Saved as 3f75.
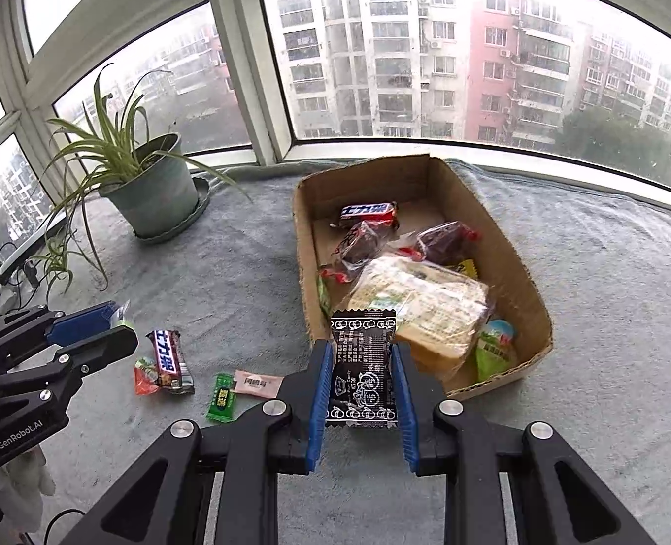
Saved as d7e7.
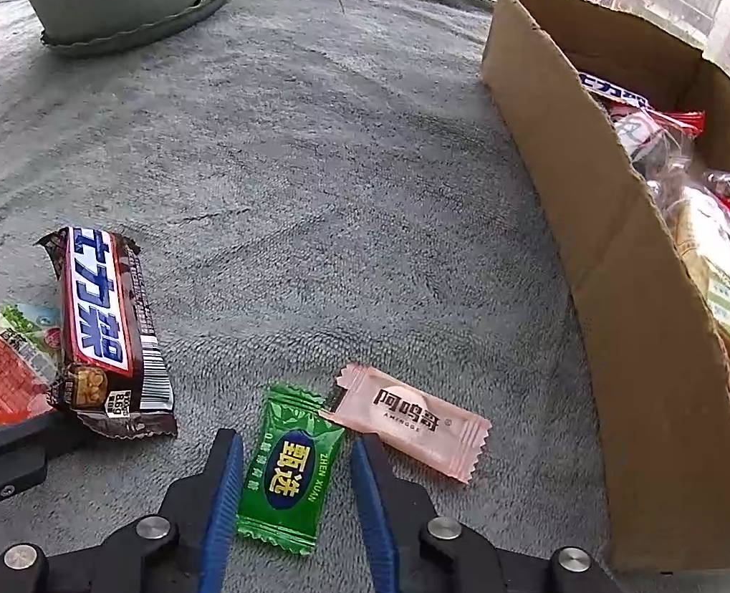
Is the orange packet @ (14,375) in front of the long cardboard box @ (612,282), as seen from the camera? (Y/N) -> Y
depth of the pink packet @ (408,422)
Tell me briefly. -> Estimated at 0.125 m.
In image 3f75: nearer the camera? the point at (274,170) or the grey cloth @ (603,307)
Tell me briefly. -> The closer one is the grey cloth @ (603,307).
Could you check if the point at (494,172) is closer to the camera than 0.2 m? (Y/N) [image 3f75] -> N
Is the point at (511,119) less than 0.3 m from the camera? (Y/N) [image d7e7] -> Y
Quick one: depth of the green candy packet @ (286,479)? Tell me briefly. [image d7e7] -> I'd say 0.111 m.
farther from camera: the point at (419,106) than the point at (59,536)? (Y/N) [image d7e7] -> Y
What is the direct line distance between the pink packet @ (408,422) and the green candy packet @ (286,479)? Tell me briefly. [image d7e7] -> I get 0.039 m.
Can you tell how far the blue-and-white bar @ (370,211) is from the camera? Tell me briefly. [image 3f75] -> 0.324 m or so.
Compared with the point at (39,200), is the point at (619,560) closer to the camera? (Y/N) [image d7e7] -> Y
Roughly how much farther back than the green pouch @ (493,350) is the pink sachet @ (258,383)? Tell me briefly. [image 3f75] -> About 0.041 m.
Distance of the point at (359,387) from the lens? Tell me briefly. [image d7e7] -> It's about 0.129 m away.
